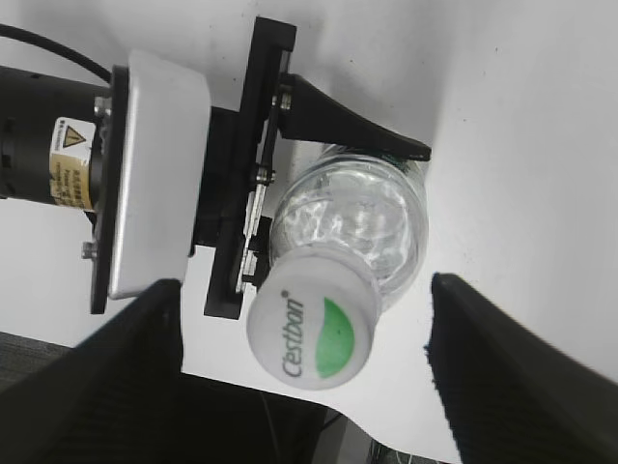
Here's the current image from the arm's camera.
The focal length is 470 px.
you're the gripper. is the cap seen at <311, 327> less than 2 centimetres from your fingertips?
Yes.

